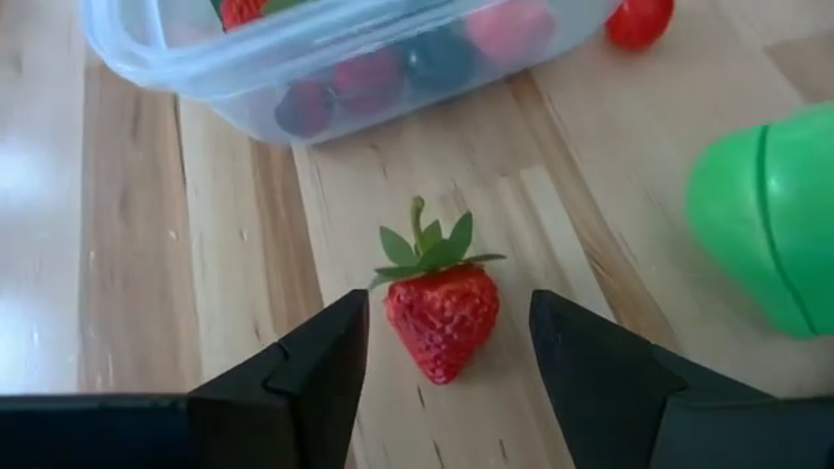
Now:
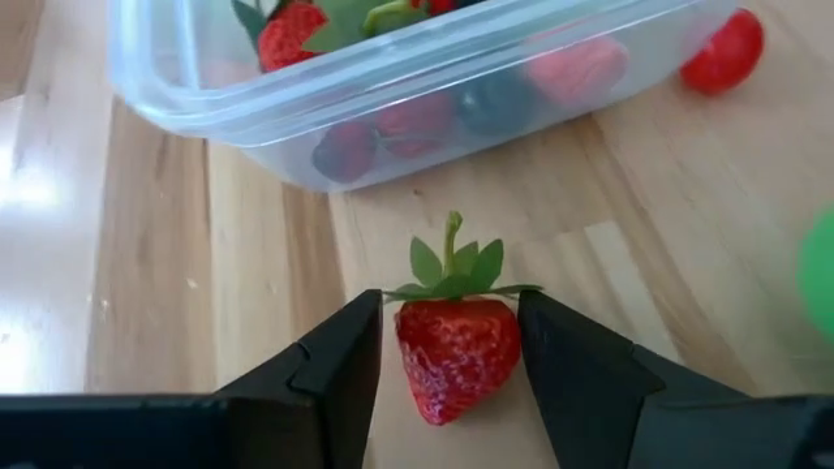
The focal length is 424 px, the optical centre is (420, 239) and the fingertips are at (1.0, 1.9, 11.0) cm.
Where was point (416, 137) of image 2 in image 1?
[368, 94]
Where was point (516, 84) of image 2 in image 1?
[456, 42]
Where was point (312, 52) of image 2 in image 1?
[267, 13]
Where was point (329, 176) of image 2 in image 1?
[291, 132]
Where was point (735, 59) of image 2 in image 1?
[651, 15]
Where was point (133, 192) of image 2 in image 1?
[111, 153]
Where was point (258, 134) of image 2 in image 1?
[222, 88]
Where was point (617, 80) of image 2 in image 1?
[546, 38]
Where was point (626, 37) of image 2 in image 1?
out of view
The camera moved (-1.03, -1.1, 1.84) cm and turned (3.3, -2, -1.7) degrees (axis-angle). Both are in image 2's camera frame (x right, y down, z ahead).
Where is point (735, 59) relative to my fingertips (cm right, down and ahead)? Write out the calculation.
Same point in image 1: (651, 15)
Lens distortion: small
With the camera's turn undone = (651, 15) rotated by (-3.3, 2, 1.7) degrees = (670, 48)
Parallax in x = 670 − 735 = -65 px
Pixels from centre = 670 − 420 = 250 px
Depth = (focal length × move right − pixels from centre × move ahead) / parallax = (424 × (-1.03) − 250 × 1.84) / (-65) = (-436.72 − 460) / (-65) = -896.72 / (-65) = 13.8 cm
Right of the camera ≈ 10.4 cm
Down from the camera ≈ -6.0 cm
Offset = (right, down, depth) − fingertips = (10.4, -6.0, 13.8) − (1.0, 1.9, 11.0) = (9.4, -7.9, 2.8) cm
Between the fingers? no
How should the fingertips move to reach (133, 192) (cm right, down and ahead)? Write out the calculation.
Same point in image 1: (111, 153)
Lens distortion: small
With the camera's turn undone = (111, 153) rotated by (-3.3, 2, 1.7) degrees = (138, 171)
Parallax in y = 171 − 192 = -21 px
Pixels from centre = 171 − 239 = -68 px
Depth = (focal length × move down − pixels from centre × move ahead) / parallax = (424 × (-1.1) − (-68) × 1.84) / (-21) = (-466.4 − (-125.12)) / (-21) = -341.28 / (-21) = 16.3 cm
Right of the camera = (x − centre x) × depth / focal length = (133 − 420) × 16.3 / 424 = -11.0 cm
Down from the camera = (y − centre y) × depth / focal length = (192 − 239) × 16.3 / 424 = -1.8 cm
Offset = (right, down, depth) − fingertips = (-11.0, -1.8, 16.3) − (1.0, 1.9, 11.0) = (-12.0, -3.7, 5.3) cm
Between the fingers? no
